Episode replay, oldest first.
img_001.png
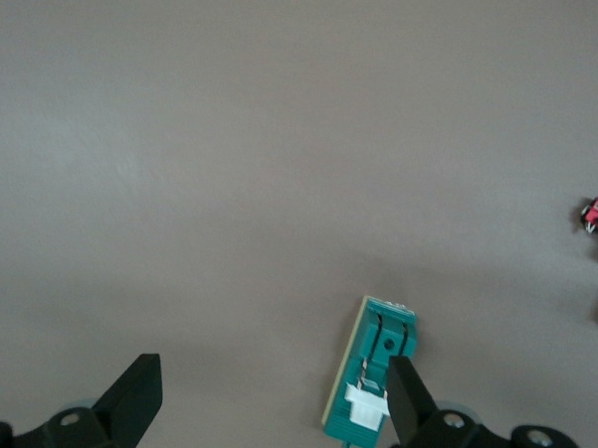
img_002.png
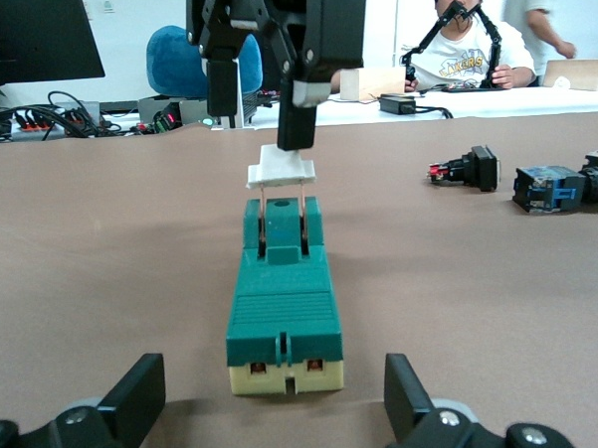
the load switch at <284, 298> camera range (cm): 15.7
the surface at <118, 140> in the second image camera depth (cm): 67.4
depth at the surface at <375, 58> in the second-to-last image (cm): 37.6
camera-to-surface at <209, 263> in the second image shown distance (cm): 24.9
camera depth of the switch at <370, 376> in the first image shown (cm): 30.2
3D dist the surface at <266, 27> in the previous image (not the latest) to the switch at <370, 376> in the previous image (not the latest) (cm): 33.5
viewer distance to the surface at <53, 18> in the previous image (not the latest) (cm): 37.8
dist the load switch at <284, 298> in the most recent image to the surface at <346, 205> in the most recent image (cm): 19.5
